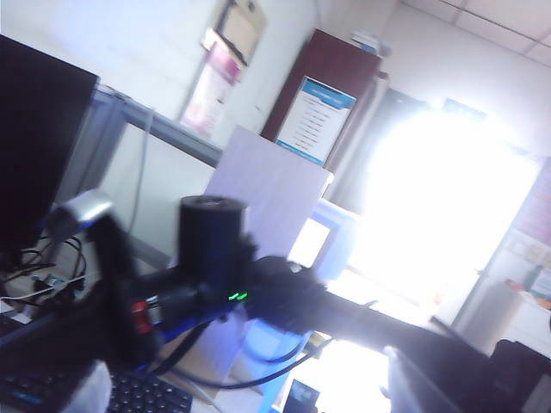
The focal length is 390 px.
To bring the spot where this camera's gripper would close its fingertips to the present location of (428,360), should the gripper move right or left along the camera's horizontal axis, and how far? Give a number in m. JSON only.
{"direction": "right", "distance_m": 0.162}

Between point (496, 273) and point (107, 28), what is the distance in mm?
2823

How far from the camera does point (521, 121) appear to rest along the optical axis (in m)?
2.74

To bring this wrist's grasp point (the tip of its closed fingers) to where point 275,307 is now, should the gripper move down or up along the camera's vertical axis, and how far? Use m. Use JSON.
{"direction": "down", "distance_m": 0.055}

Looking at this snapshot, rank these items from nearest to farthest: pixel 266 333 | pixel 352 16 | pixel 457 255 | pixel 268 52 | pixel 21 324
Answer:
pixel 21 324 < pixel 266 333 < pixel 268 52 < pixel 352 16 < pixel 457 255

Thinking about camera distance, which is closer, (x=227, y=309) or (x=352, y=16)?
(x=227, y=309)

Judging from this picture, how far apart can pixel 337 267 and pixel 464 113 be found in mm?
2465

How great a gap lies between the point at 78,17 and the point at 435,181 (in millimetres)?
2544

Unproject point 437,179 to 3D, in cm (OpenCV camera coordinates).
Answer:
(110.7, -20.1, 280.1)

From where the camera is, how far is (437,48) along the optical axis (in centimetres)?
282.7

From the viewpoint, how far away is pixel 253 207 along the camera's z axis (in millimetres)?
717

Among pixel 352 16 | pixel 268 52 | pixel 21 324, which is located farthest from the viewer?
pixel 352 16

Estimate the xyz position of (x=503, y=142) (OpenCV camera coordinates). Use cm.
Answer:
(154.8, -45.7, 276.0)

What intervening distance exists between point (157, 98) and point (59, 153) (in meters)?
0.50

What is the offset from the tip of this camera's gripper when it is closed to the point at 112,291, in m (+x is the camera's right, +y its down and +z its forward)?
(-0.100, 0.016, 0.158)

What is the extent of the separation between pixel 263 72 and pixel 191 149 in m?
0.97

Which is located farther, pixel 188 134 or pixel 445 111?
pixel 445 111

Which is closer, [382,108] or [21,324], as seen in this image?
[21,324]

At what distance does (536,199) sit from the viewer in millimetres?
2707

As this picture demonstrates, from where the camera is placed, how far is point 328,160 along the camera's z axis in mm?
1989

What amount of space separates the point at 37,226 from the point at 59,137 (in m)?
0.17

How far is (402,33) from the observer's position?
286.9 centimetres

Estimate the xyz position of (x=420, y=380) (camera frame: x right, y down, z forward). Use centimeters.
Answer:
(2.9, 3.7, 8.3)

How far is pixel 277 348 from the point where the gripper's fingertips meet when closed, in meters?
0.78

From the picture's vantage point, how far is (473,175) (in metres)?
2.77

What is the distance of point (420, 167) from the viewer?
2.82 m

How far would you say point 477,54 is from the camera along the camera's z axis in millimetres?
2783
